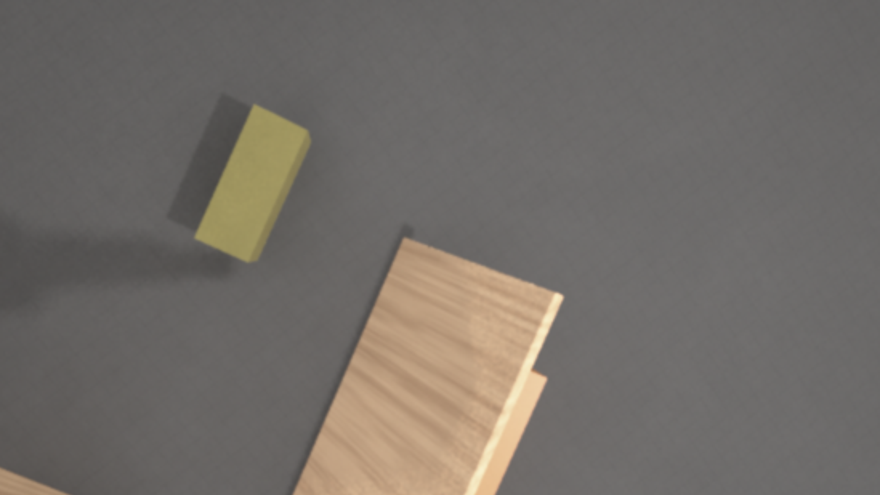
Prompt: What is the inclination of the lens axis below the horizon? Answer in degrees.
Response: 81

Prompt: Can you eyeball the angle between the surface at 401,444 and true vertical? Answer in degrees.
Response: 32

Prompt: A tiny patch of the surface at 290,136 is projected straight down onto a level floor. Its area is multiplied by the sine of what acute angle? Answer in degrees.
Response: 90

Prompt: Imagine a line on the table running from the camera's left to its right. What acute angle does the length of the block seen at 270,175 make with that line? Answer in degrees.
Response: 65

